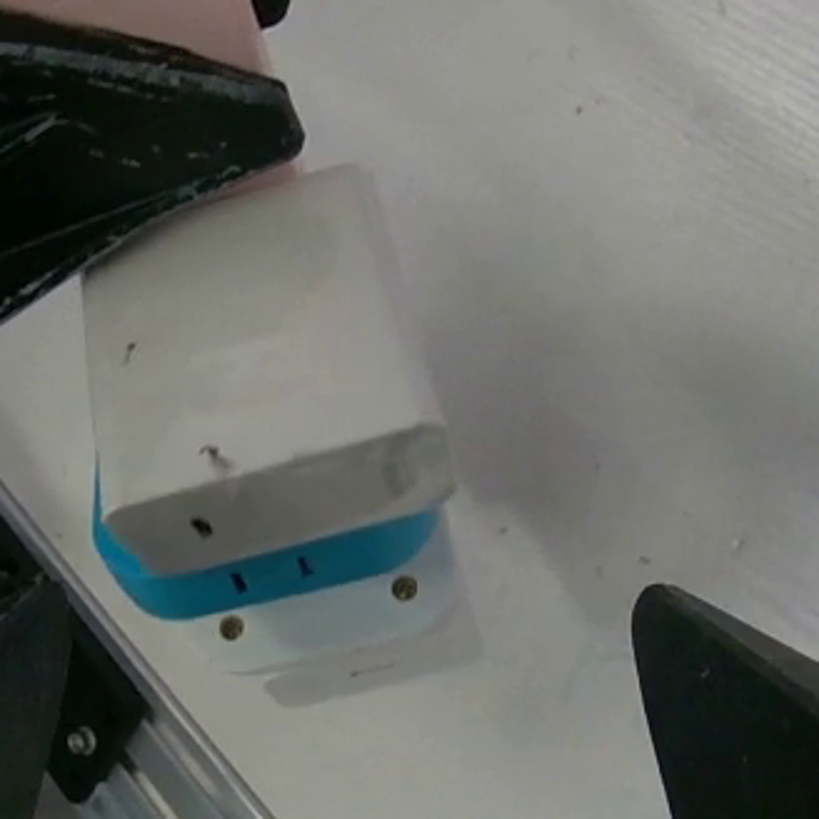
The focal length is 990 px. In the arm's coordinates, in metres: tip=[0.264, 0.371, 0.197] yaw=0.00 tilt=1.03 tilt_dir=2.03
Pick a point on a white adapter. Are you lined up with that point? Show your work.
White adapter: at (265, 413)
Going straight down, the gripper lands at: (710, 549)
Gap right in the image ≈ -0.010 m
Gap up in the image ≈ 0.030 m
Image right, in the arm's axes = (cos(yaw), sin(yaw)) = (cos(0.00), sin(0.00)) = (1.000, 0.000)
Image up, in the arm's axes = (-sin(yaw), cos(yaw)) = (0.000, 1.000)
Move = gap right × image right + gap up × image up = -0.010 × (1.000, 0.000) + 0.030 × (0.000, 1.000) = (-0.010, 0.030) m
Target = tip + move = (0.264, 0.371) + (-0.010, 0.030) = (0.254, 0.401) m
Distance to move = √((-0.010)² + 0.030²) = 0.032 m
Lined up (within 0.02 m)? 0.032 ≥ 0.02, so no
